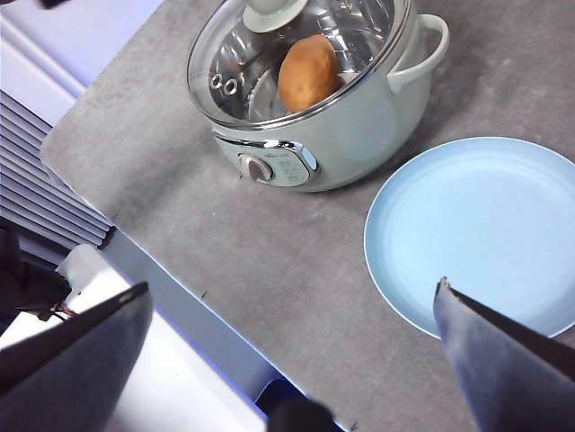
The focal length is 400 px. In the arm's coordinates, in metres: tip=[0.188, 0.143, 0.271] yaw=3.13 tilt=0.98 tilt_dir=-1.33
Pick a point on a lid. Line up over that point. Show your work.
Lid: at (234, 63)
Spot straight below the gripper: (400, 403)
Gap right in the image ≈ -0.131 m
Gap up in the image ≈ 0.360 m
Image right, in the arm's axes = (cos(yaw), sin(yaw)) = (cos(3.13), sin(3.13)) = (-1.000, 0.012)
Image up, in the arm's axes = (-sin(yaw), cos(yaw)) = (-0.012, -1.000)
Move = gap right × image right + gap up × image up = -0.131 × (-1.000, 0.012) + 0.360 × (-0.012, -1.000) = (0.127, -0.362) m
New position = tip + move = (0.188, 0.143) + (0.127, -0.362) = (0.315, -0.219) m
Distance to move = √(0.127² + (-0.362)²) = 0.384 m
Lined up to begin with (within 0.02 m)? 0.384 ≥ 0.02, so no
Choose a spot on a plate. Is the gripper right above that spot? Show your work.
Plate: at (478, 211)
Spot straight below the gripper: (400, 403)
Gap right in the image ≈ 0.095 m
Gap up in the image ≈ 0.158 m
Image right, in the arm's axes = (cos(yaw), sin(yaw)) = (cos(3.13), sin(3.13)) = (-1.000, 0.012)
Image up, in the arm's axes = (-sin(yaw), cos(yaw)) = (-0.012, -1.000)
Move = gap right × image right + gap up × image up = 0.095 × (-1.000, 0.012) + 0.158 × (-0.012, -1.000) = (-0.097, -0.157) m
New position = tip + move = (0.188, 0.143) + (-0.097, -0.157) = (0.091, -0.014) m
Distance to move = √((-0.097)² + (-0.157)²) = 0.185 m
Lined up (within 0.02 m)? 0.185 ≥ 0.02, so no
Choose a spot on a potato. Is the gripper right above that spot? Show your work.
Potato: at (308, 80)
Spot straight below the gripper: (400, 403)
Gap right in the image ≈ -0.041 m
Gap up in the image ≈ 0.296 m
Image right, in the arm's axes = (cos(yaw), sin(yaw)) = (cos(3.13), sin(3.13)) = (-1.000, 0.012)
Image up, in the arm's axes = (-sin(yaw), cos(yaw)) = (-0.012, -1.000)
Move = gap right × image right + gap up × image up = -0.041 × (-1.000, 0.012) + 0.296 × (-0.012, -1.000) = (0.037, -0.296) m
New position = tip + move = (0.188, 0.143) + (0.037, -0.296) = (0.225, -0.153) m
Distance to move = √(0.037² + (-0.296)²) = 0.298 m
Lined up (within 0.02 m)? 0.298 ≥ 0.02, so no
